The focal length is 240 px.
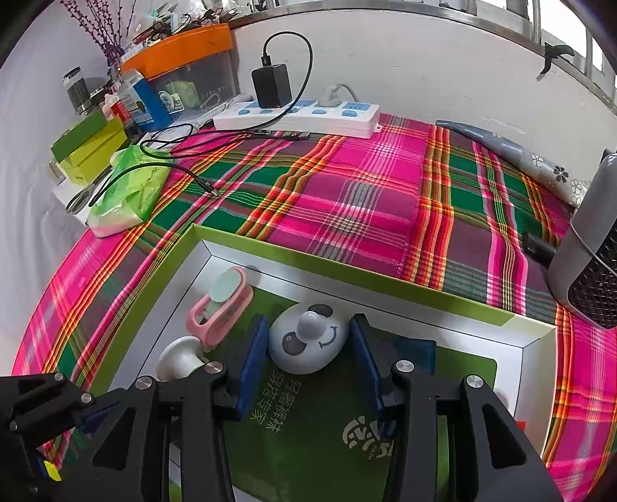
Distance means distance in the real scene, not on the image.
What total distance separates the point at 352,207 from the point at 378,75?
37.9cm

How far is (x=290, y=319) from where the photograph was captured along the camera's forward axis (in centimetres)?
11.9

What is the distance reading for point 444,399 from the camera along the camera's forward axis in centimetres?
6.1

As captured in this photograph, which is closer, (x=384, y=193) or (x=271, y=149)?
(x=384, y=193)

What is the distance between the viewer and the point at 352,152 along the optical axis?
0.25m

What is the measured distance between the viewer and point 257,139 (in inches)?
11.88

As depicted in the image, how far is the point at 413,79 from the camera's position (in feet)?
1.14

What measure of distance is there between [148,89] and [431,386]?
64.8 cm

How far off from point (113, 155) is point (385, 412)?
58.1 cm

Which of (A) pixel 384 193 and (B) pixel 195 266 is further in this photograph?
(A) pixel 384 193

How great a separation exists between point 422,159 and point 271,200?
0.17 meters

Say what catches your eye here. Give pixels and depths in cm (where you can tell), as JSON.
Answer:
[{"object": "lid", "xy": [306, 343], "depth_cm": 10.9}, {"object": "green wipes pack", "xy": [127, 193], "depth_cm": 20.1}, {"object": "plaid cloth", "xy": [367, 193], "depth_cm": 19.9}, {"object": "white-and-green spool", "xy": [178, 360], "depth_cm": 10.1}, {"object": "grey heater", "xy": [595, 252]}]

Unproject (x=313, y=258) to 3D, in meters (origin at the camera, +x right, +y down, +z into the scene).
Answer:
(0.002, 0.004, 0.124)

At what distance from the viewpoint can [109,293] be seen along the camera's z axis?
6.60 inches

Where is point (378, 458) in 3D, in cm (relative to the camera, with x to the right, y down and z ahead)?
(3.6, 10.3, 8.3)

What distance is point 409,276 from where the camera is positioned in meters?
0.15

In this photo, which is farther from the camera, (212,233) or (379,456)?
(212,233)

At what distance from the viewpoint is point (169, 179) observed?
268mm
